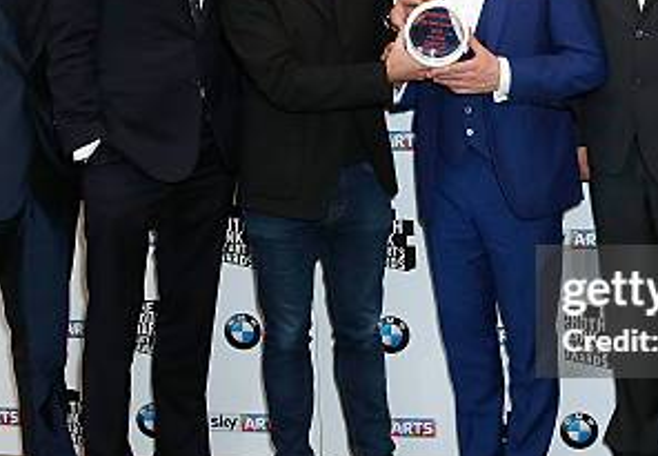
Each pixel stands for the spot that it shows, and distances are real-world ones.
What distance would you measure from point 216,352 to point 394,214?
75cm

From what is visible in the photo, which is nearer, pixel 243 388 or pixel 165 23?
pixel 165 23

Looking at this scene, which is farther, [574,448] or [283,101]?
[574,448]

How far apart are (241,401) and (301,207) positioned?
1035 mm

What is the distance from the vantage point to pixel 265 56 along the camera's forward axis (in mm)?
3028

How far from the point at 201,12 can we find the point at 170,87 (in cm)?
21

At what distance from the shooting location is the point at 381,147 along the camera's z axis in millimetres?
3238

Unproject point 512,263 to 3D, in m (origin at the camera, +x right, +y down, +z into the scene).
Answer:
(0.44, 0.09, 3.13)

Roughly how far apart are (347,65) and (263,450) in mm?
1373

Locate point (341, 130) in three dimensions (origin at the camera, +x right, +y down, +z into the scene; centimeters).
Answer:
(3, -24, 315)

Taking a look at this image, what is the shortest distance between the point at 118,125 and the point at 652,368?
143 cm

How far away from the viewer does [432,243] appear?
10.6 feet

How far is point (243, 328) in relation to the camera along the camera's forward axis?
12.9ft

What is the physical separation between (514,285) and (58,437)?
51.2 inches

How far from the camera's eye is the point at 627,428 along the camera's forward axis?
3322 mm

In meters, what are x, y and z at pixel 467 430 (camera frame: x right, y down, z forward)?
(0.36, 0.52, 3.37)

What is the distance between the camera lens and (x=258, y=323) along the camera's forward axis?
3915 millimetres

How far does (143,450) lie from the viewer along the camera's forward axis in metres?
4.04

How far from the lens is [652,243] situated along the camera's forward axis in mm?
3106

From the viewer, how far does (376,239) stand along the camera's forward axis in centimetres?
327

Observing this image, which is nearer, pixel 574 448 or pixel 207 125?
pixel 207 125
